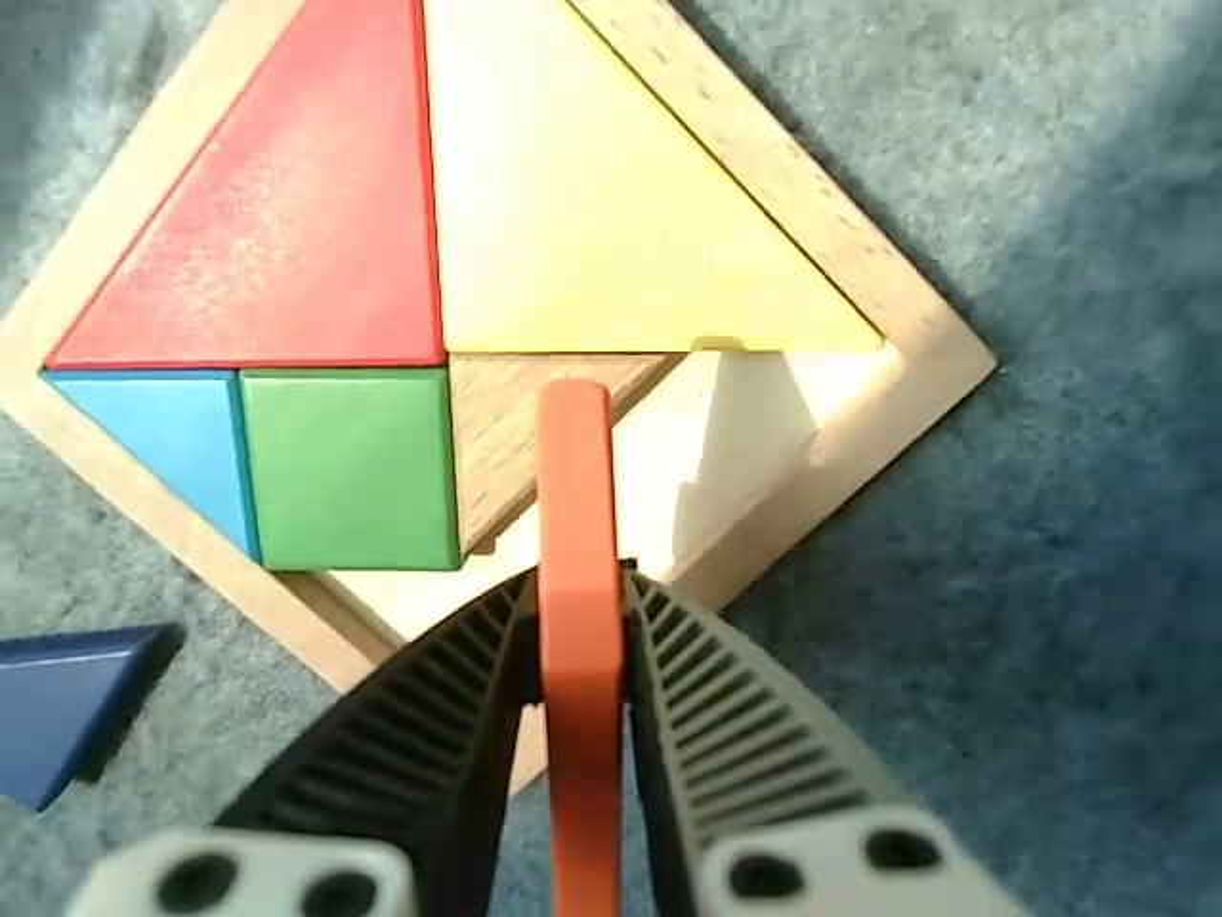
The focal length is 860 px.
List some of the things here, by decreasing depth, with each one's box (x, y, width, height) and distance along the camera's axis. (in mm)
1. dark blue block: [0, 627, 168, 183], 162 mm
2. light blue triangle block: [44, 371, 216, 189], 144 mm
3. green square block: [241, 369, 219, 202], 144 mm
4. natural wood triangle block: [451, 353, 219, 197], 139 mm
5. wooden puzzle tray: [0, 0, 995, 690], 138 mm
6. red triangle block: [48, 0, 395, 369], 133 mm
7. yellow triangle block: [424, 0, 456, 353], 129 mm

